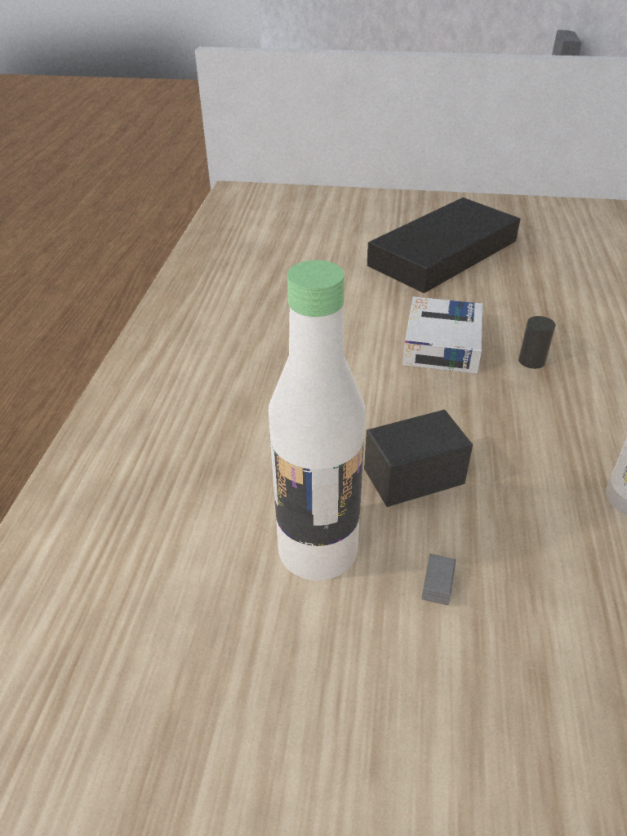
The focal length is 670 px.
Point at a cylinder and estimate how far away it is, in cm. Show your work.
Position in the image: (536, 342)
Endpoints: (530, 367), (543, 317)
Span in the image = √((543 - 530)² + (367 - 317)²) = 52 px
True span ≈ 5.0 cm
Depth = focal length · true span / span in the image = 670 · 5.0 / 52 = 64.4 cm
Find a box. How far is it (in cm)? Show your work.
Position in the image: (444, 335)
Endpoints: (406, 330), (481, 338)
Span in the image = √((481 - 406)² + (338 - 330)²) = 75 px
True span ≈ 7.3 cm
Depth = focal length · true span / span in the image = 670 · 7.3 / 75 = 65.2 cm
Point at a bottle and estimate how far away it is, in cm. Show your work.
Position in the image: (317, 431)
Endpoints: (269, 420), (364, 420)
Span in the image = 364 - 269 = 95 px
True span ≈ 5.7 cm
Depth = focal length · true span / span in the image = 670 · 5.7 / 95 = 40.2 cm
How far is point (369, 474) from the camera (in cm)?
55.2
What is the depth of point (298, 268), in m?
0.35
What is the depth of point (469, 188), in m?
0.98
